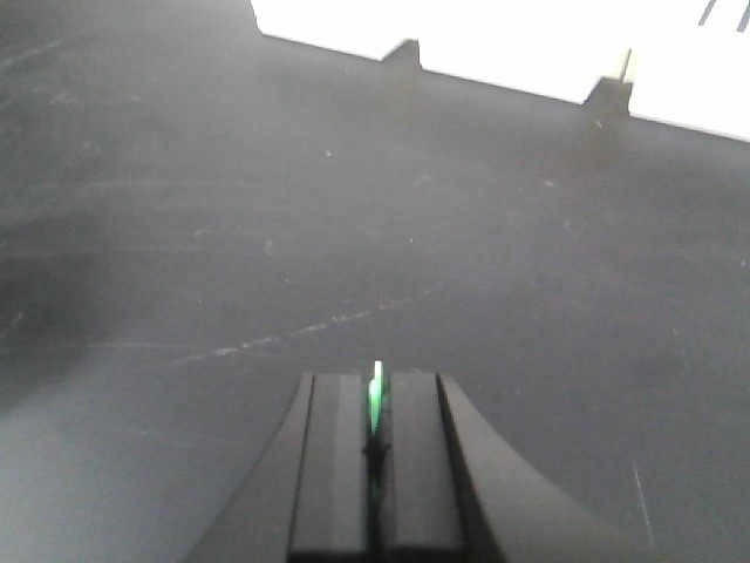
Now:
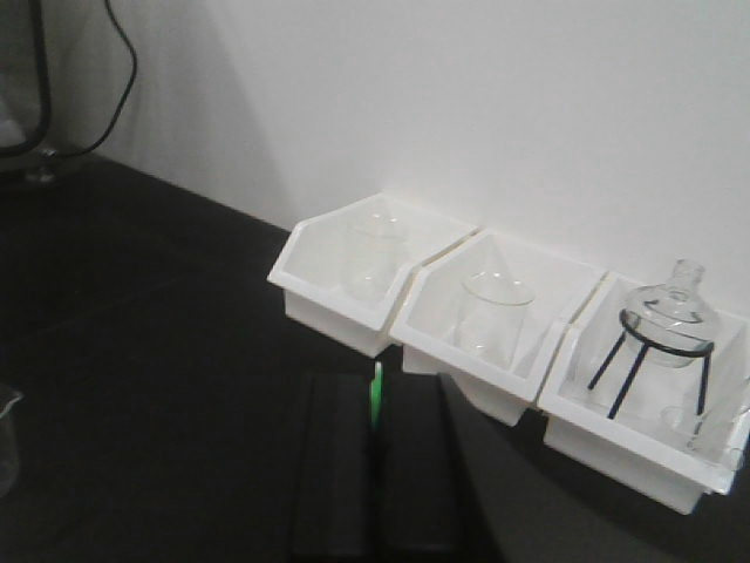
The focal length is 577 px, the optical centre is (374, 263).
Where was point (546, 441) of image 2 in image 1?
[632, 109]
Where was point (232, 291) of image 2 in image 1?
[190, 17]
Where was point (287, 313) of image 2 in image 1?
[261, 28]
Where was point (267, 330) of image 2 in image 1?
[236, 48]
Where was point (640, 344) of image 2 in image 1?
out of view
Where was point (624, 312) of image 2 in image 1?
out of view
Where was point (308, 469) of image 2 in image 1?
on the gripper
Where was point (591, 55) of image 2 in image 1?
out of view
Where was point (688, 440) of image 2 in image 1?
out of view
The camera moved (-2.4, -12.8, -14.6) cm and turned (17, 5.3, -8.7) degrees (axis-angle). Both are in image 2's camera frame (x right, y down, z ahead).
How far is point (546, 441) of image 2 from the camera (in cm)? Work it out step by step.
Same point in image 1: (632, 109)
Lens distortion: small
Without the rotation = (632, 109) rotated by (-17, -5.3, 8.7) degrees = (571, 320)
Disparity in y = 320 - 441 = -121 px
Pixels from centre = 320 - 263 = 57 px
Depth = (focal length × move down - pixels from centre × move ahead) / disparity = (577 × (-12.8) - 57 × (-14.6)) / (-121) = (-7385.6 - (-832.2)) / (-121) = -6553.4 / (-121) = 54.2 cm
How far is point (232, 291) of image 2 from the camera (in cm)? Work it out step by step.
Same point in image 1: (190, 17)
Lens distortion: small
Without the rotation = (190, 17) rotated by (-17, -5.3, 8.7) degrees = (173, 170)
Disparity in y = 170 - 291 = -121 px
Pixels from centre = 170 - 263 = -93 px
Depth = (focal length × move down - pixels from centre × move ahead) / disparity = (577 × (-12.8) - (-93) × (-14.6)) / (-121) = (-7385.6 - 1357.8) / (-121) = -8743.4 / (-121) = 72.3 cm
